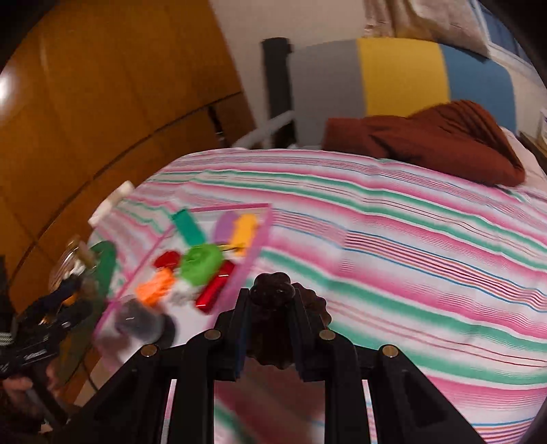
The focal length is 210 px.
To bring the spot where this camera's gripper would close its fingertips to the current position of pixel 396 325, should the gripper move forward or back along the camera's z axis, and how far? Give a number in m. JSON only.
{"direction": "forward", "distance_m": 0.028}

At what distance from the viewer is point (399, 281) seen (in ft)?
0.616

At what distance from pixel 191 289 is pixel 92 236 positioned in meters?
0.665

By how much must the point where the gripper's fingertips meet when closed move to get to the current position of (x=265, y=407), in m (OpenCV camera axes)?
(-0.004, 0.112, 0.011)

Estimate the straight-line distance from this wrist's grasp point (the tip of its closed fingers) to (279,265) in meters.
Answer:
0.122

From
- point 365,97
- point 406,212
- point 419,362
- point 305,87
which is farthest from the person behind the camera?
point 305,87

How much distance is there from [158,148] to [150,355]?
1099mm

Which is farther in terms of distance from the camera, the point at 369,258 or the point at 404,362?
the point at 369,258

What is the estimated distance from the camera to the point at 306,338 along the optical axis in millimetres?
76

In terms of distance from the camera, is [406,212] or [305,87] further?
[305,87]

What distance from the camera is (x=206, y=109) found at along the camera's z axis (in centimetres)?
105.2

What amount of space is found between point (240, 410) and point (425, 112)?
765 mm

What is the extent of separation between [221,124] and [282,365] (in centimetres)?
135.6

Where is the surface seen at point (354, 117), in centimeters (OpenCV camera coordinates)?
(37.9, -53.6, 75.9)

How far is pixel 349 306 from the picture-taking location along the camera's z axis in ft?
0.618

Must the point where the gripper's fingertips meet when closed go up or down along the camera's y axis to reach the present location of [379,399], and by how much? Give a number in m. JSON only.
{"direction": "down", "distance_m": 0.020}

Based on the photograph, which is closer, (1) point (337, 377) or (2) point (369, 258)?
(1) point (337, 377)

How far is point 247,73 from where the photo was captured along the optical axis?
1120 millimetres

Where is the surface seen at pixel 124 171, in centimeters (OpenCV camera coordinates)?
(-67.0, -31.1, 77.4)

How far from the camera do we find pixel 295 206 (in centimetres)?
32.2

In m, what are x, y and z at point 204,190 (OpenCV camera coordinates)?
(-0.153, -0.115, 0.480)

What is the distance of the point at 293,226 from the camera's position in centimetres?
29.4

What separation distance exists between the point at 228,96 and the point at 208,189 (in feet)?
3.533

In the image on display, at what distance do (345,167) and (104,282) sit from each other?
1.823 feet

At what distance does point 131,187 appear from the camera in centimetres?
76.0

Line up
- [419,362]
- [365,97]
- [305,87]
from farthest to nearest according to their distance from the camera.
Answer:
[305,87], [365,97], [419,362]

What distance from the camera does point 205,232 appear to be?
34.7cm
